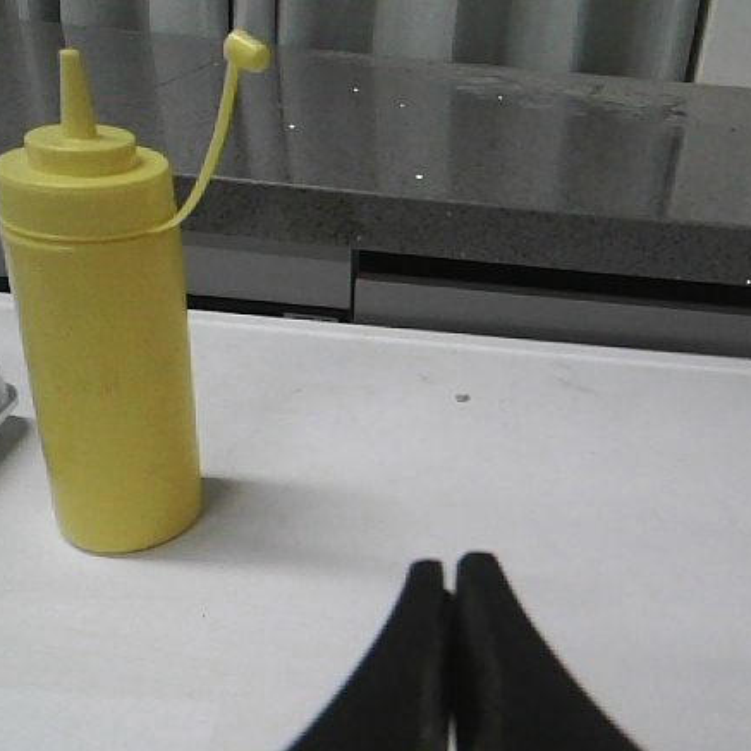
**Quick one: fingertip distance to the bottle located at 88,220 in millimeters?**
My estimate: 241mm.

